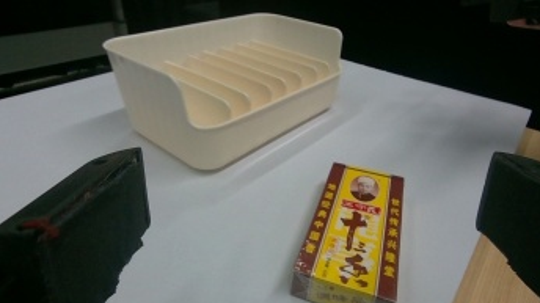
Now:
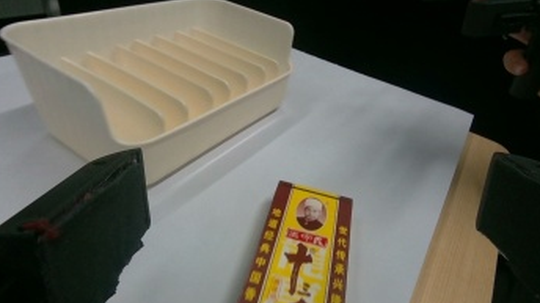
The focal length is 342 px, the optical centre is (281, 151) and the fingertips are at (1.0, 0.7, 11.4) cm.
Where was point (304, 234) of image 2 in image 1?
[358, 204]
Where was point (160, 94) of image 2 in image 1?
[227, 89]
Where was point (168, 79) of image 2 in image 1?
[232, 79]
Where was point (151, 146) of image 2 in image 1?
[221, 130]
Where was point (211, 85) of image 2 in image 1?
[269, 82]
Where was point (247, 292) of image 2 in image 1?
[307, 247]
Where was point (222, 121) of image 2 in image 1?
[280, 114]
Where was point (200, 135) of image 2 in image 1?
[261, 125]
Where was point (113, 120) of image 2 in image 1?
[190, 107]
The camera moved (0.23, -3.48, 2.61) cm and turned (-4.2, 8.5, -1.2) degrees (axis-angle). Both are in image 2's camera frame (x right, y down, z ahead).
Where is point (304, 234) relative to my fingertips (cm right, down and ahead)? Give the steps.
In image 1: (358, 204)
Lens distortion: small
Without the rotation = (358, 204) rotated by (4.2, -8.5, 1.2) degrees = (305, 179)
Parallax in y = 179 - 234 = -55 px
Pixels from centre = 179 - 151 = 28 px
Depth = (focal length · move down - pixels from centre · move ahead) / parallax = (342 · (-3.48) - 28 · 2.61) / (-55) = (-1190.16 - 73.08) / (-55) = -1263.24 / (-55) = 23.0 cm
Right of the camera = (x - centre x) · depth / focal length = (304 - 281) · 23.0 / 342 = 1.5 cm
Down from the camera = (y - centre y) · depth / focal length = (234 - 151) · 23.0 / 342 = 5.6 cm
Offset = (right, down, depth) - fingertips = (1.5, 5.6, 23.0) - (1.0, 0.7, 11.4) = (0.5, 4.9, 11.6) cm
Between the fingers? no
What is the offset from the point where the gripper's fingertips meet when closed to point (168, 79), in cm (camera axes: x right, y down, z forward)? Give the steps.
In image 1: (232, 79)
Lens distortion: small
Without the rotation = (232, 79) rotated by (4.2, -8.5, 1.2) degrees = (179, 48)
Parallax in y = 48 - 79 = -31 px
Pixels from centre = 48 - 151 = -103 px
Depth = (focal length · move down - pixels from centre · move ahead) / parallax = (342 · (-3.48) - (-103) · 2.61) / (-31) = (-1190.16 - (-268.83)) / (-31) = -921.33 / (-31) = 29.7 cm
Right of the camera = (x - centre x) · depth / focal length = (168 - 281) · 29.7 / 342 = -9.8 cm
Down from the camera = (y - centre y) · depth / focal length = (79 - 151) · 29.7 / 342 = -6.3 cm
Offset = (right, down, depth) - fingertips = (-9.8, -6.3, 29.7) - (1.0, 0.7, 11.4) = (-10.8, -7.0, 18.3) cm
Between the fingers? no
